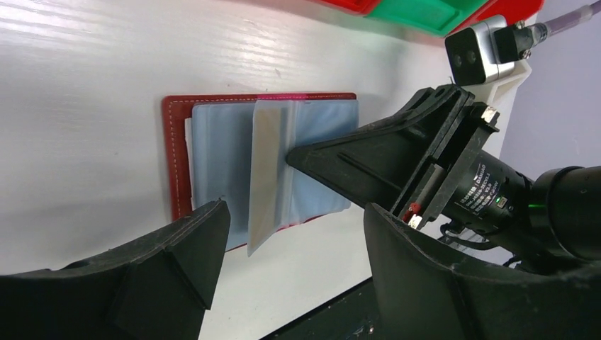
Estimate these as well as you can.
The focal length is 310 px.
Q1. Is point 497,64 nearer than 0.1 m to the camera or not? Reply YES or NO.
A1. NO.

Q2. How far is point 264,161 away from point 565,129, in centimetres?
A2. 68.0 cm

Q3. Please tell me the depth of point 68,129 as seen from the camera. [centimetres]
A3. 13.5 cm from the camera.

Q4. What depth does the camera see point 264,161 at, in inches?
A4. 8.1 in, roughly.

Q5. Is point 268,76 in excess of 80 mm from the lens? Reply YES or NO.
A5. YES.

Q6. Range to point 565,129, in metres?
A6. 0.604 m from the camera.

